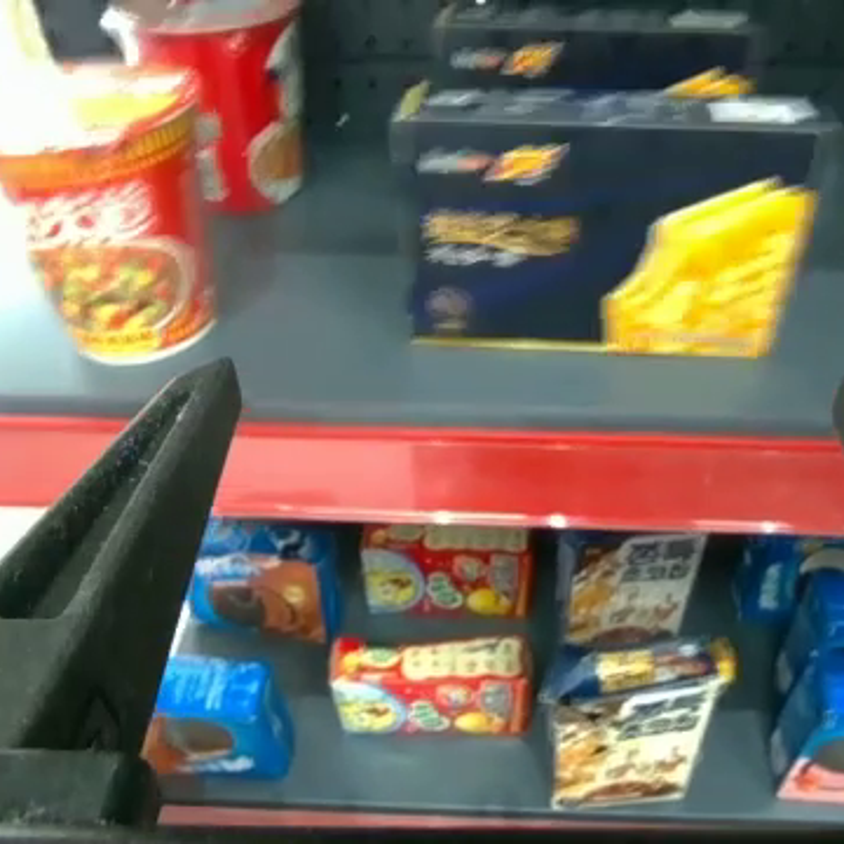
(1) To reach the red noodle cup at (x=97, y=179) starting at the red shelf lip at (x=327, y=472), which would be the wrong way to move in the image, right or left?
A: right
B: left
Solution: A
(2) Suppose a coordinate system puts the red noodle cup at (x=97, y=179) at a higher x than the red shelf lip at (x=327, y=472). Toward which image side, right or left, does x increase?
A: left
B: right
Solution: A
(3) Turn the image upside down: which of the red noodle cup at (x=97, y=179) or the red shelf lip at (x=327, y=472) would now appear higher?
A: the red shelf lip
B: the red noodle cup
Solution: A
